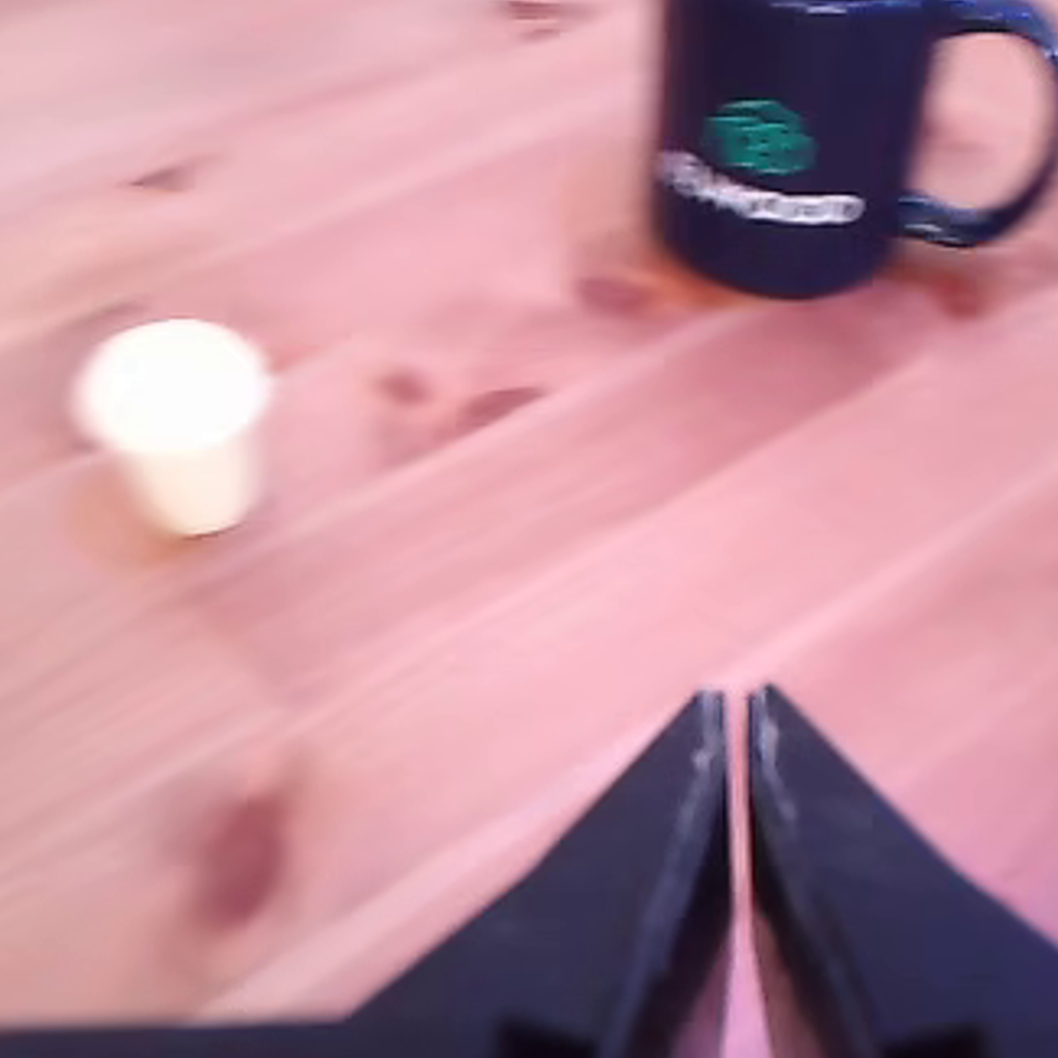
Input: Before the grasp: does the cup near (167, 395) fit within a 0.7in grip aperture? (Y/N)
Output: N
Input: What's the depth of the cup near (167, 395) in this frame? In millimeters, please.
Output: 324mm
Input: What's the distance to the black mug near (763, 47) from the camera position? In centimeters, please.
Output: 36.7cm
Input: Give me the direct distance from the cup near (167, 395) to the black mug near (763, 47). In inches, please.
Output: 6.5in
